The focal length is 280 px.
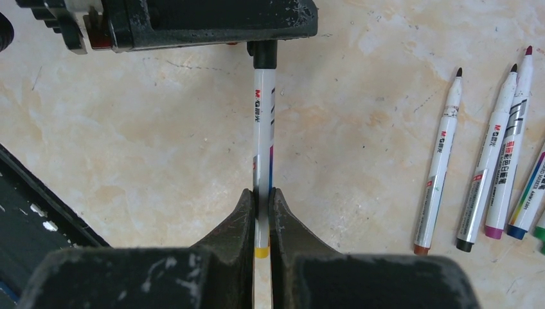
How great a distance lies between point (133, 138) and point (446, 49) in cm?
24.2

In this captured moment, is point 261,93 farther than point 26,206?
No

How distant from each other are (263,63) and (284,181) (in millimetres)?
101

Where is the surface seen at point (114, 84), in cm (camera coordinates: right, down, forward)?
(-12.2, -5.5, 21.3)

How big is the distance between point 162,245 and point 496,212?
242 mm

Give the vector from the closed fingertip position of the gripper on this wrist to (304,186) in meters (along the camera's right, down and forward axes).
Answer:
(0.027, 0.002, 0.057)

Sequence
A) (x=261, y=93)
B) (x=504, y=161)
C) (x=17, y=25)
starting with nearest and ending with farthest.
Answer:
(x=261, y=93) < (x=504, y=161) < (x=17, y=25)

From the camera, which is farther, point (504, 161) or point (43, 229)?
point (43, 229)

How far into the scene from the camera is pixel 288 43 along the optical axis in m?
0.204

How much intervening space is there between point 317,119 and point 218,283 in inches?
6.91

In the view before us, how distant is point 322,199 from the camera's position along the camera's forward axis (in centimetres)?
20.5

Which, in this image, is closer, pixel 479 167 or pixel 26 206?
pixel 479 167

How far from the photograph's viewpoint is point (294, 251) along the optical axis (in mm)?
71

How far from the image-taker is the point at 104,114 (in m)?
0.213

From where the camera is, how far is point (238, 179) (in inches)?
8.21

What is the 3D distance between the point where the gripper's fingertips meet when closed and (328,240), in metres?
0.084

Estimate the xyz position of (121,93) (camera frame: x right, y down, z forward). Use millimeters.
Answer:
(-116, -49, 212)

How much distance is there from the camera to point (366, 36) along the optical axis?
20.1cm

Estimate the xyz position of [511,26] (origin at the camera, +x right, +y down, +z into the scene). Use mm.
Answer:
(170, -93, 196)

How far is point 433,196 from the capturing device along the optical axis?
192 millimetres

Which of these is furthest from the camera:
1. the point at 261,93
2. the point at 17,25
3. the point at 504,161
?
the point at 17,25

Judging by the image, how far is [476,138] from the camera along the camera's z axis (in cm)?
19.9

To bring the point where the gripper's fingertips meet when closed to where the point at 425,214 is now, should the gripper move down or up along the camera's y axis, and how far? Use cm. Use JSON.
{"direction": "down", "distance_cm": 2.0}

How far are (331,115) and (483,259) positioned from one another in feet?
0.498

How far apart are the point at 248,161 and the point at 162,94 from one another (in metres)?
0.083

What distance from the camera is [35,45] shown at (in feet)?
0.707

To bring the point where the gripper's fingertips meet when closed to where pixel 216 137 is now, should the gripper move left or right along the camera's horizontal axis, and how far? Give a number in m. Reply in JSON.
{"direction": "left", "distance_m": 0.038}
